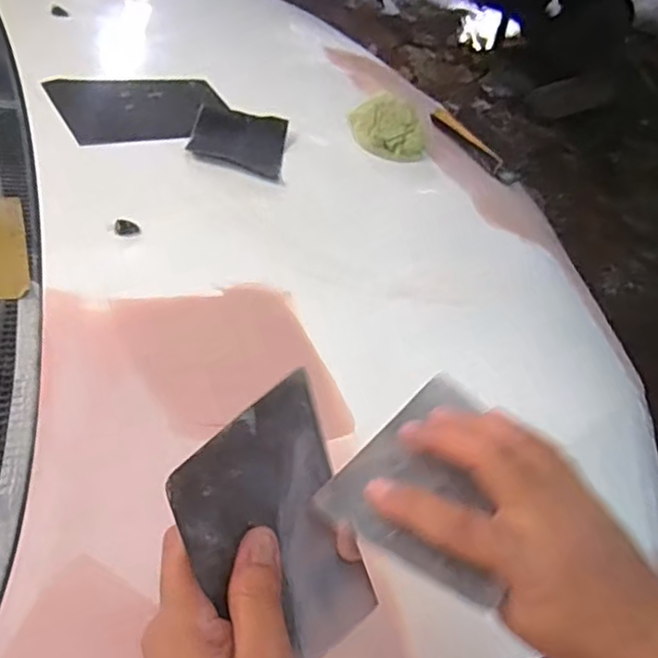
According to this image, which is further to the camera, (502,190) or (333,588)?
(502,190)

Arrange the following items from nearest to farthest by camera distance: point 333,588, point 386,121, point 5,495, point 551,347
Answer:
point 333,588 → point 5,495 → point 551,347 → point 386,121

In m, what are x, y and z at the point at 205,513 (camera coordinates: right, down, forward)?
(-0.052, 0.077, 0.250)

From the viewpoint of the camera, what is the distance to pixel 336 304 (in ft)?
2.191

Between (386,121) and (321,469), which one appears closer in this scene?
(321,469)

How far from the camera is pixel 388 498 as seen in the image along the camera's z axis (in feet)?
1.002

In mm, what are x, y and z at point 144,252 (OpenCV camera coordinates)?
(-187, -76, 626)

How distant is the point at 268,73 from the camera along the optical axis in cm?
113.3

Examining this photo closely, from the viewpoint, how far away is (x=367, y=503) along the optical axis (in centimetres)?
30.8

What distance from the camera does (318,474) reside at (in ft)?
1.013

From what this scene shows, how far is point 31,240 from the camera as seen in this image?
23.57 inches

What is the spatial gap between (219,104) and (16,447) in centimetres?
58.8

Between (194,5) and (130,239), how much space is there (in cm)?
83.0

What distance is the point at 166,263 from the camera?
24.55 inches

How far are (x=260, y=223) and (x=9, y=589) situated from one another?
462 millimetres

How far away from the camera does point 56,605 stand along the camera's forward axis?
38.0cm

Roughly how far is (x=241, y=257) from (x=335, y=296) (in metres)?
0.107

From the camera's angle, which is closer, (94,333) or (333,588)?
(333,588)

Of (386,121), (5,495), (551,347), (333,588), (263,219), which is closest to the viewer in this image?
(333,588)

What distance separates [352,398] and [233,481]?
333 mm

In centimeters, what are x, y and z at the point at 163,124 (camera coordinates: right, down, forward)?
(-20.6, -24.9, 78.8)

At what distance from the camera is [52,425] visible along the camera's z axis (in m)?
0.464

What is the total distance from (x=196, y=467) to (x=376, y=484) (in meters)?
0.105
